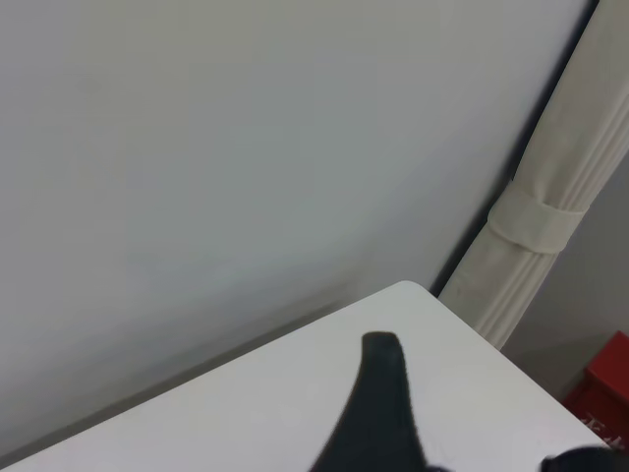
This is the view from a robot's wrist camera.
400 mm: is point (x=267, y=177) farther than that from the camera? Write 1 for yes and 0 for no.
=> 1
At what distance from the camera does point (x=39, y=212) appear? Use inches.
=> It's roughly 17.3 in from the lens.
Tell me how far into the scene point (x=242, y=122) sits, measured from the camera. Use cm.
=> That's 52.4 cm.
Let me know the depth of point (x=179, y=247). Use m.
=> That's 0.576 m.
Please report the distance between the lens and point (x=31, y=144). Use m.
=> 0.400 m, roughly.
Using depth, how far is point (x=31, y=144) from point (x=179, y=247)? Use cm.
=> Just about 19.7 cm.
